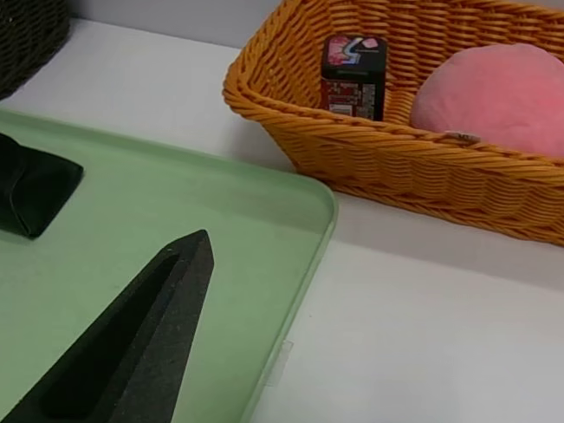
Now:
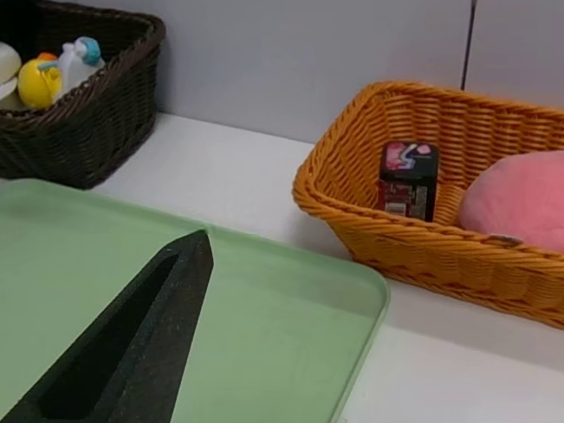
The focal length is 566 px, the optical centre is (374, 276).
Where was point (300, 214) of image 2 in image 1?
[234, 120]
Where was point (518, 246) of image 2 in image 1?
[475, 145]
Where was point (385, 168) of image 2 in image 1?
[327, 64]
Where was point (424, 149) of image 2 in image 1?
[371, 43]
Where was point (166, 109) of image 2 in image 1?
[82, 14]
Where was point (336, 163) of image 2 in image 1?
[273, 63]
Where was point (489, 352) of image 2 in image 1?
[445, 266]
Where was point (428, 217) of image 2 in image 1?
[377, 117]
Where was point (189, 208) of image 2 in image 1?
[111, 121]
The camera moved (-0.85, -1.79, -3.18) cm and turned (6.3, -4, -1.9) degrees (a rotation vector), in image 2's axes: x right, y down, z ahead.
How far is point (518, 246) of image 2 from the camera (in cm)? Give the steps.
Match in image 1: (475, 145)
Lens distortion: small
Corrected for the turn = (475, 145) rotated by (-6.3, 4, 1.9) degrees = (517, 212)
Shift in y = 212 - 246 = -34 px
Pixels from centre = 212 - 276 = -64 px
Depth = (focal length * move down - pixels from centre * move ahead) / shift = (566 * (-1.79) - (-64) * (-3.18)) / (-34) = (-1013.14 - 203.52) / (-34) = -1216.66 / (-34) = 35.8 cm
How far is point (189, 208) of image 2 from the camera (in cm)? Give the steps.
Match in image 1: (111, 121)
Lens distortion: small
Corrected for the turn = (111, 121) rotated by (-6.3, 4, 1.9) degrees = (167, 182)
Shift in y = 182 - 208 = -26 px
Pixels from centre = 182 - 276 = -94 px
Depth = (focal length * move down - pixels from centre * move ahead) / shift = (566 * (-1.79) - (-94) * (-3.18)) / (-26) = (-1013.14 - 298.92) / (-26) = -1312.06 / (-26) = 50.5 cm
